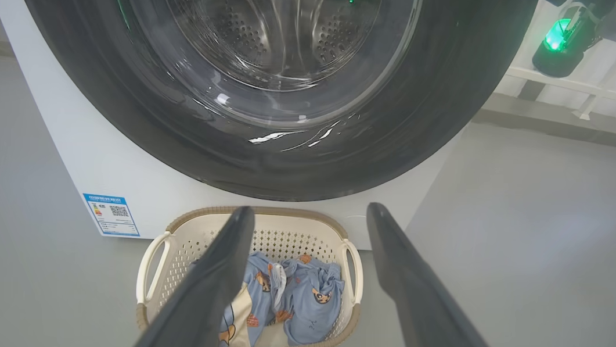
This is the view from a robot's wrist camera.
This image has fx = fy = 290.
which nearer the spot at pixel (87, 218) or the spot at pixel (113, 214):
the spot at pixel (113, 214)
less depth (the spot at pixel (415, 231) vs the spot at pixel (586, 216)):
the spot at pixel (415, 231)
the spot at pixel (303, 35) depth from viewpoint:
14.1 in
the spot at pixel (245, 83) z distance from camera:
15.4 in
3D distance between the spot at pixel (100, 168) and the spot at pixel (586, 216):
48.3 in
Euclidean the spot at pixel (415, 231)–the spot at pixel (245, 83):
20.4 in
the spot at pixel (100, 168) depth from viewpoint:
16.8 in
